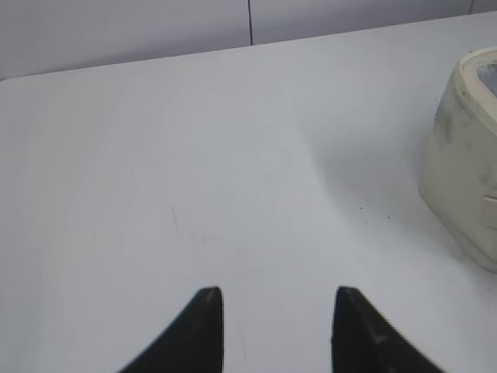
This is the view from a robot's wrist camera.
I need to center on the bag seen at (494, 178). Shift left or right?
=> Confirmed: right.
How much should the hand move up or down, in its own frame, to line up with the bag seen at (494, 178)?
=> Move 39 mm down.
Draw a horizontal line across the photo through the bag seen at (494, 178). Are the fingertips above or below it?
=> The fingertips appear below the bag seen at (494, 178) in the photo.
